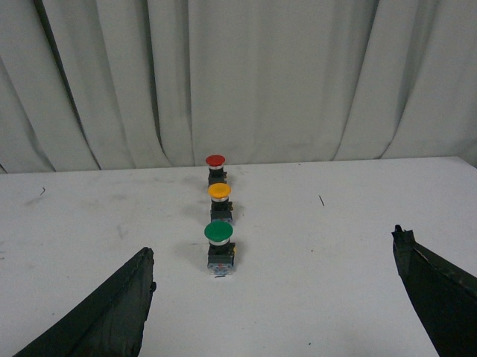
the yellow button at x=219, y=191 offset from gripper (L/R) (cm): left 4.1
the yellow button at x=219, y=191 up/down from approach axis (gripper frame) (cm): down 18.5
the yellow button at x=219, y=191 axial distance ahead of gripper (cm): 33.5
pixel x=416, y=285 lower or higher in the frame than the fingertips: lower
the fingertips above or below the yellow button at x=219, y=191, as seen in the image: below
